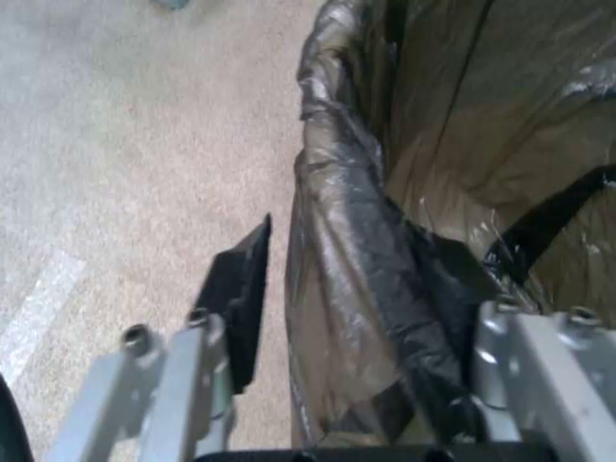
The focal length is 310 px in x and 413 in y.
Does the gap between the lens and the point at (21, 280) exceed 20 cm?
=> Yes.
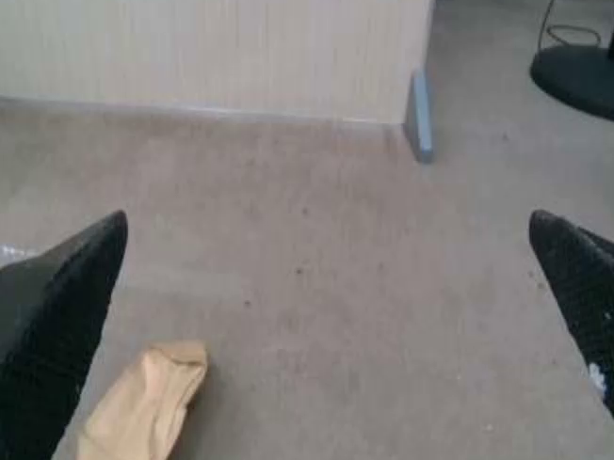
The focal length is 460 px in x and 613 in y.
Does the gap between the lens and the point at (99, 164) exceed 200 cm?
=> No.
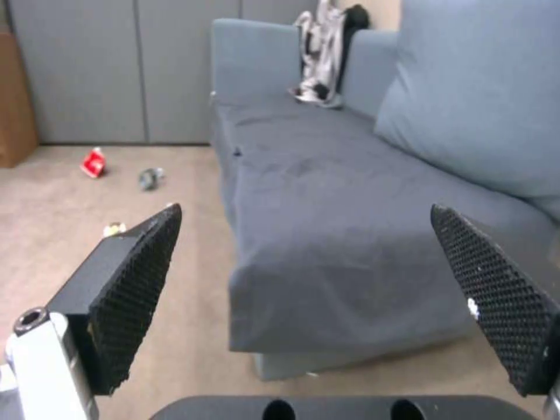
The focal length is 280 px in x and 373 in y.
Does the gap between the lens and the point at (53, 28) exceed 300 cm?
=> No.
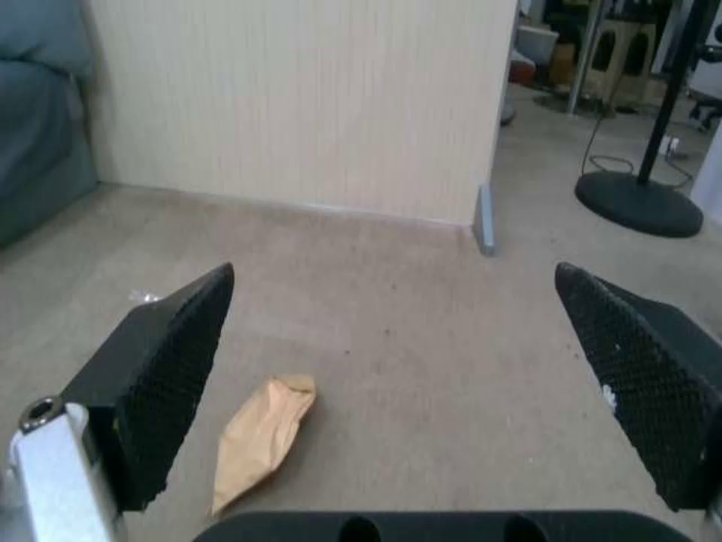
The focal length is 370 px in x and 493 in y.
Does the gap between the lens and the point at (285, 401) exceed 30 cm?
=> Yes.
